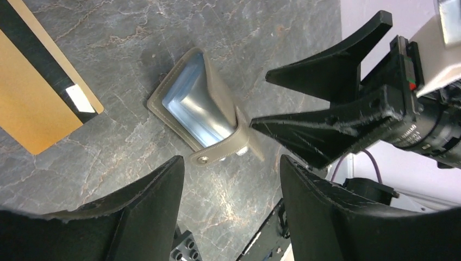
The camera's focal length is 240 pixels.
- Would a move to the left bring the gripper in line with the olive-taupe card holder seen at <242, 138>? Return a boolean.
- false
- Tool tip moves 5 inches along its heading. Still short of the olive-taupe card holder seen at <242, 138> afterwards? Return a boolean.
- false
